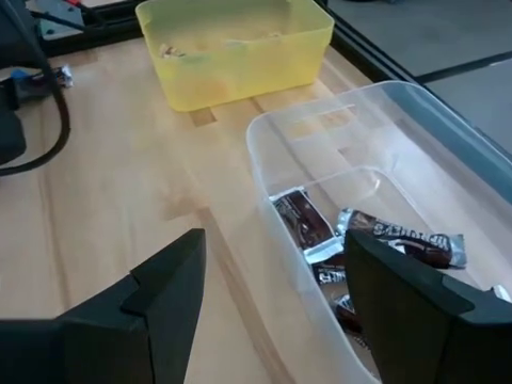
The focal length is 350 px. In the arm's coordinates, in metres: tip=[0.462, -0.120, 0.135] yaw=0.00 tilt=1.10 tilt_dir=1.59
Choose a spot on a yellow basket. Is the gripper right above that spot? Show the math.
Yellow basket: at (235, 48)
Spot straight below the gripper: (275, 370)
Error right in the image ≈ -0.027 m
Error up in the image ≈ 0.254 m
Image right, in the arm's axes = (cos(yaw), sin(yaw)) = (cos(0.00), sin(0.00)) = (1.000, 0.000)
Image up, in the arm's axes = (-sin(yaw), cos(yaw)) = (0.000, 1.000)
Move = error right · image right + error up · image up = -0.027 · (1.000, 0.000) + 0.254 · (0.000, 1.000) = (-0.027, 0.254) m
Goal = tip + move = (0.462, -0.120) + (-0.027, 0.254) = (0.435, 0.134) m
Length of the move = √((-0.027)² + 0.254²) = 0.255 m
Lined up (within 0.02 m)? 0.255 ≥ 0.02, so no
